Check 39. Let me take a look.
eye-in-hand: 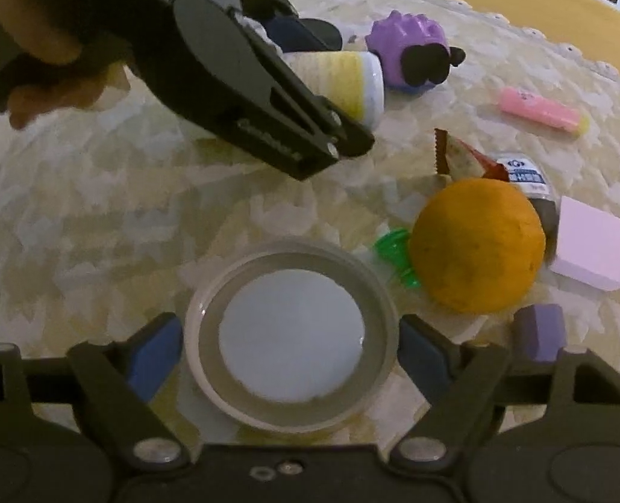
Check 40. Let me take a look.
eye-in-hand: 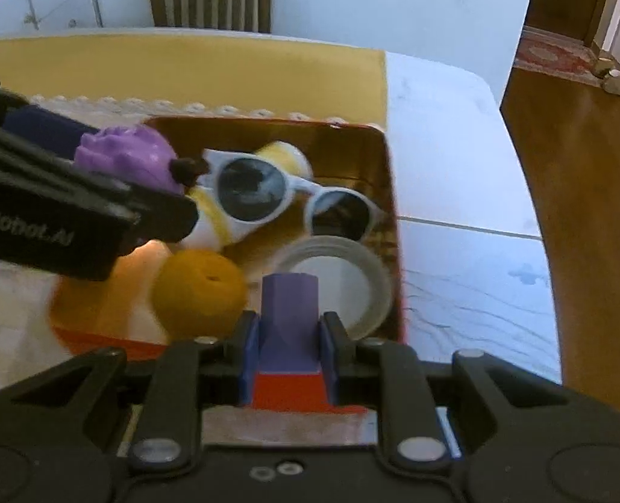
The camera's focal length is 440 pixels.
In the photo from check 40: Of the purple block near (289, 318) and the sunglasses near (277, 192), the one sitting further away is the sunglasses.
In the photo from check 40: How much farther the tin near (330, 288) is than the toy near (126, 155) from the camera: ten centimetres.
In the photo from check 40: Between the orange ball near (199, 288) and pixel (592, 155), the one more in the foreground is the orange ball near (199, 288).
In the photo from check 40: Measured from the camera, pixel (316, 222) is twenty-eight centimetres away.
